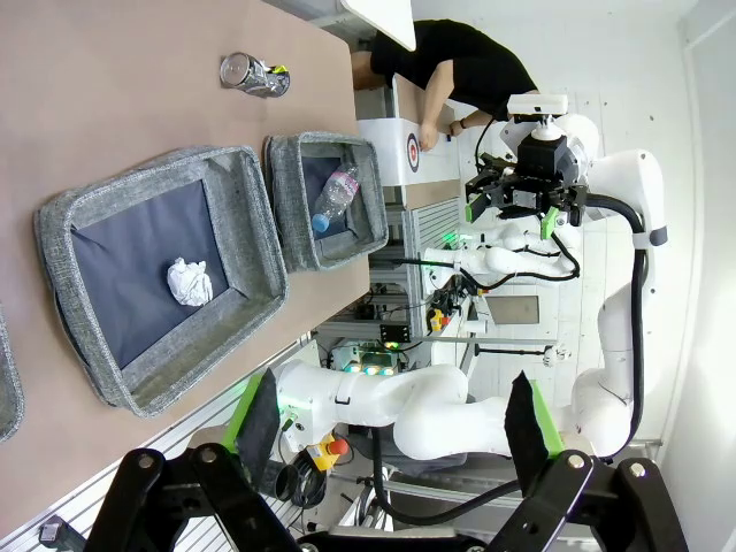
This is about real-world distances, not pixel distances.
Between the spot at pixel (70, 114) and the spot at pixel (635, 476), the distance is 55.0 cm.
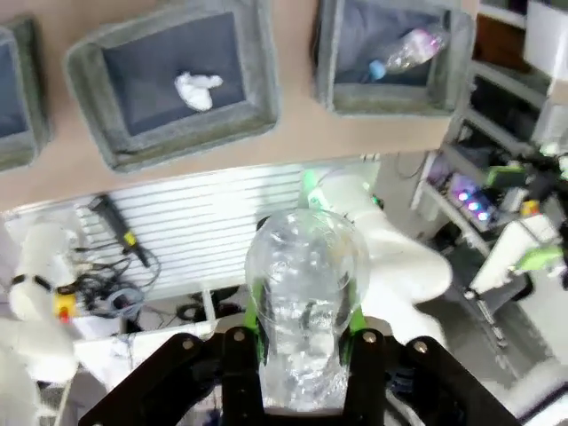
Between the spot at pixel (91, 333) and the spot at pixel (194, 25), the distance is 86.4 cm.
